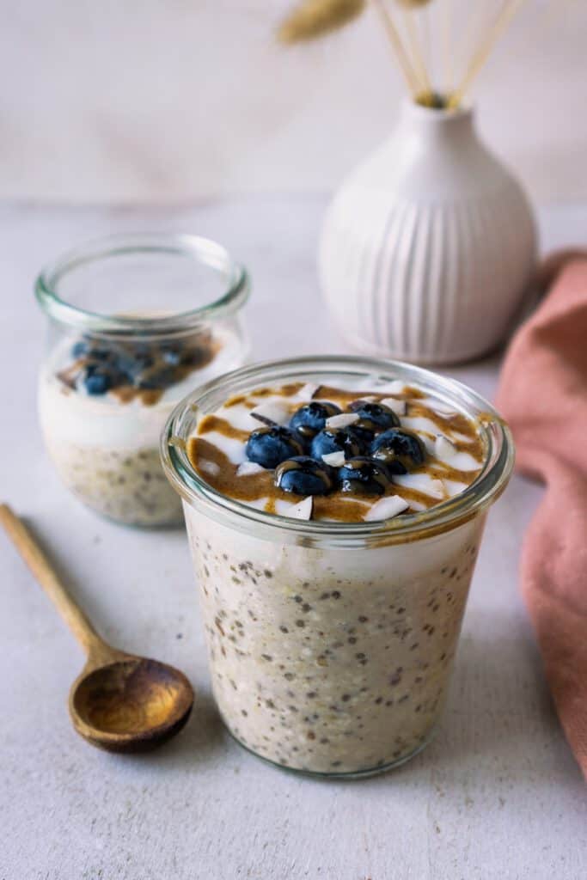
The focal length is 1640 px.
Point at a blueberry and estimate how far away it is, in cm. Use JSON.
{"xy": [272, 445], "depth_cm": 43.8}
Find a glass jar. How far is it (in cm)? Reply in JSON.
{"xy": [333, 593], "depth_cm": 42.1}
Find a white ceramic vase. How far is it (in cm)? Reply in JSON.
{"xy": [428, 244], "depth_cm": 66.5}
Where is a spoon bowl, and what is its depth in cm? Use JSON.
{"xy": [131, 704], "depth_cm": 48.5}
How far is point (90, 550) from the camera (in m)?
0.568
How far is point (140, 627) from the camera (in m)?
0.528
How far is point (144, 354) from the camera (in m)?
0.560
